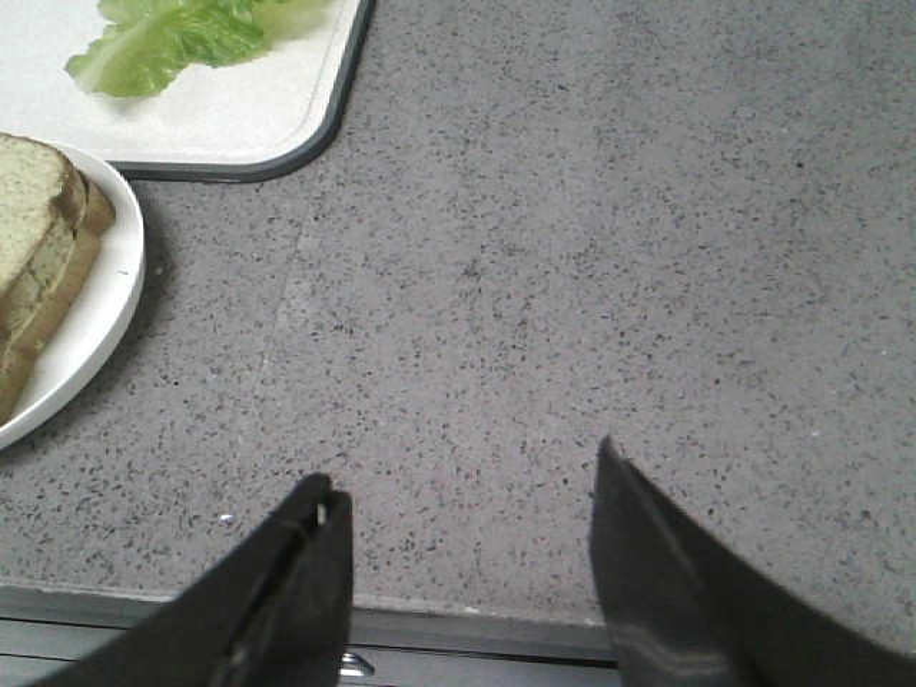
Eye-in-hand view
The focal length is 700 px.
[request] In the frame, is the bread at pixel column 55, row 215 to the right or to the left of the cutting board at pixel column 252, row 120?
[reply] left
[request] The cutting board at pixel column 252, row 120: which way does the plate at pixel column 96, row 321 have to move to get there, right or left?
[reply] right
